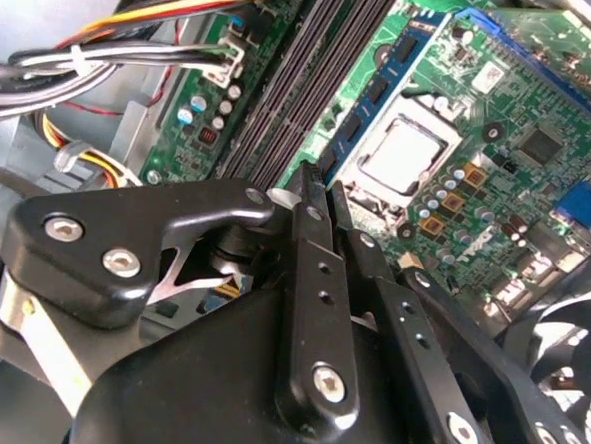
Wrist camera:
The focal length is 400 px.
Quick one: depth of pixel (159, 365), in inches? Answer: 2.5 inches
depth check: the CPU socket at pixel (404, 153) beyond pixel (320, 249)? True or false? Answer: True
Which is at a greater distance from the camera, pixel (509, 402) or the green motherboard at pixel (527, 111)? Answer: The green motherboard at pixel (527, 111)
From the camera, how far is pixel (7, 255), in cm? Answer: 6.9 centimeters
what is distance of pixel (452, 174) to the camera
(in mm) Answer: 228 millimeters
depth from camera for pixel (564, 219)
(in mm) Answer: 245 millimeters
